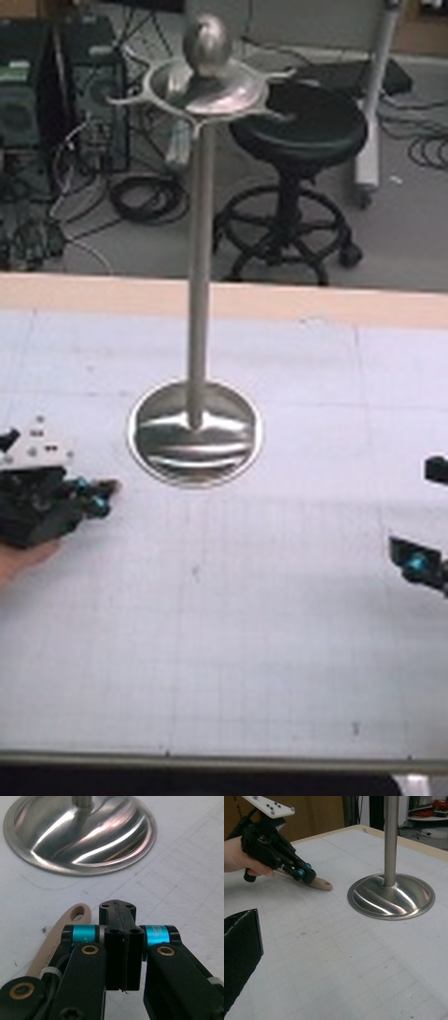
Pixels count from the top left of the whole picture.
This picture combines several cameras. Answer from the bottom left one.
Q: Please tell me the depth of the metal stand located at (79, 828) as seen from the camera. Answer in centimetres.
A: about 18.2 centimetres
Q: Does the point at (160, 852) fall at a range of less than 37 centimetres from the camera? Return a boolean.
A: true
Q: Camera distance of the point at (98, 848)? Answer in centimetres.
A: about 17.4 centimetres
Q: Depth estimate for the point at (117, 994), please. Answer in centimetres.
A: about 11.7 centimetres
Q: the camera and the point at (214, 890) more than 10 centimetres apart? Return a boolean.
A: true
